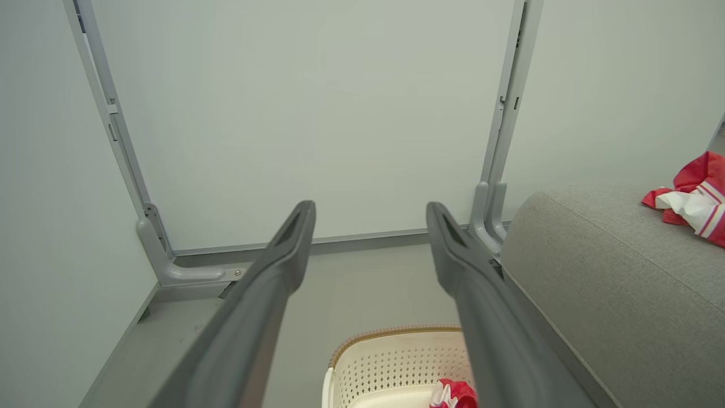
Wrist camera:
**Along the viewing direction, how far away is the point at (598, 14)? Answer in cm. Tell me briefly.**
In camera coordinates, the point at (598, 14) has a depth of 70.8 centimetres.

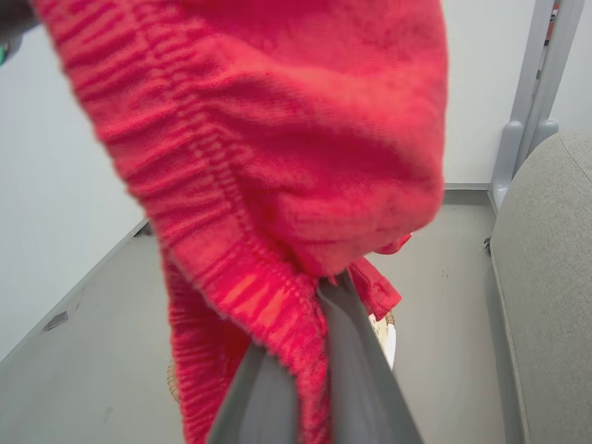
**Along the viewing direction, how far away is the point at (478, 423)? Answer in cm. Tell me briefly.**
In camera coordinates, the point at (478, 423) has a depth of 41.7 centimetres.

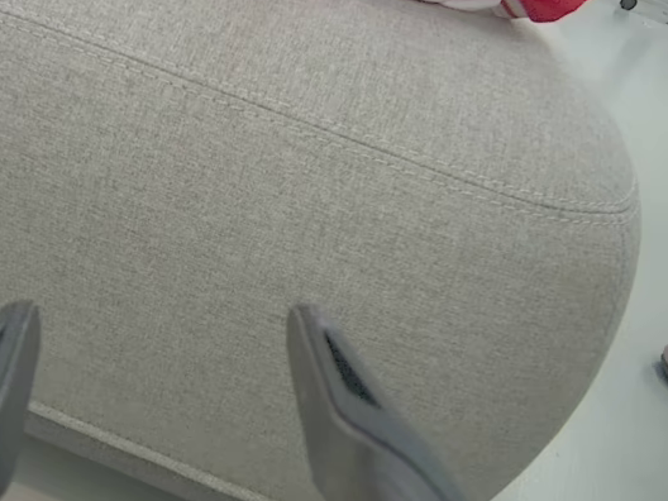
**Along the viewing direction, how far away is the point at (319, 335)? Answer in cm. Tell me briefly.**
In camera coordinates, the point at (319, 335) has a depth of 9.8 centimetres.

